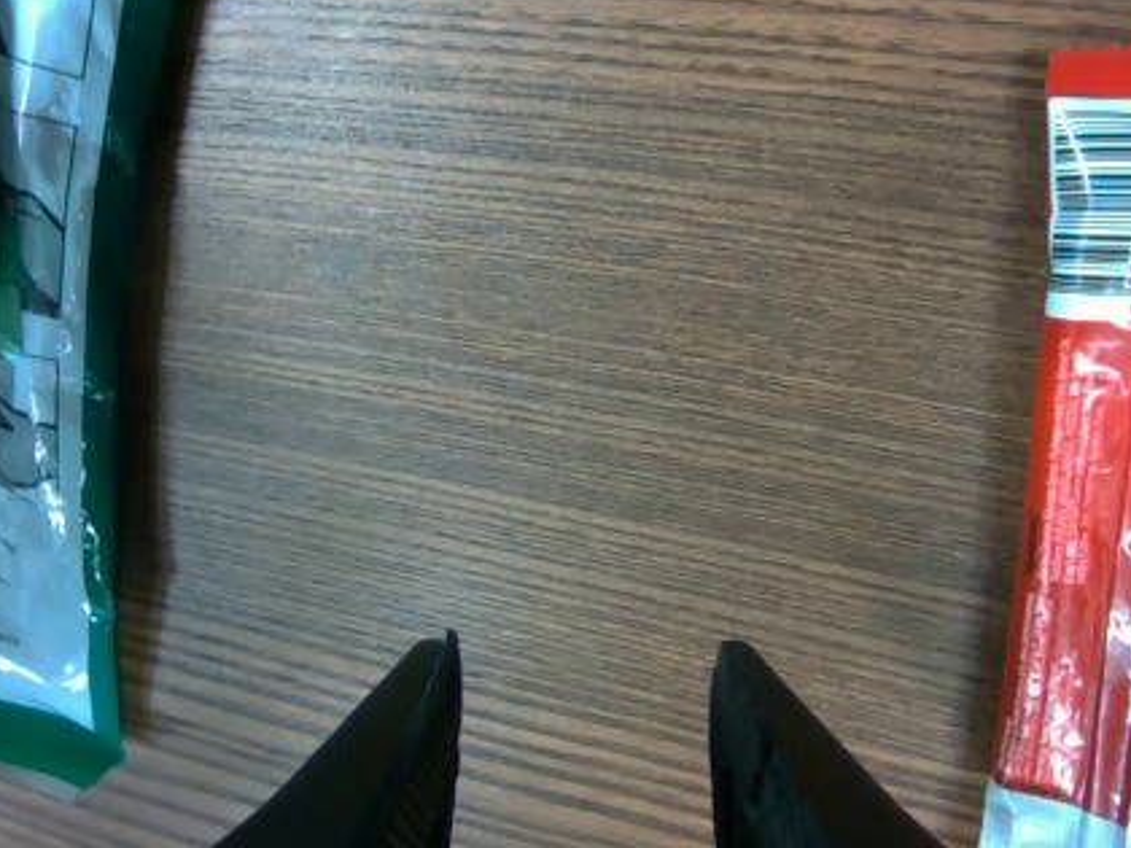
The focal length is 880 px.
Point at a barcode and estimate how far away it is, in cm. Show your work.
Location: (1110, 133)
Edge pixels: (1109, 100), (1109, 321)
Size in pixels = 321 - 100 = 221 px
Physical size: about 3.2 cm
Distance = focal length * physical size / size in pixels = 880 * 3.2 / 221 = 12.7 cm
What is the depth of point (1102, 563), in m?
0.135
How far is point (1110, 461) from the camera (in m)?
0.132
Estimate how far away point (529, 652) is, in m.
0.181
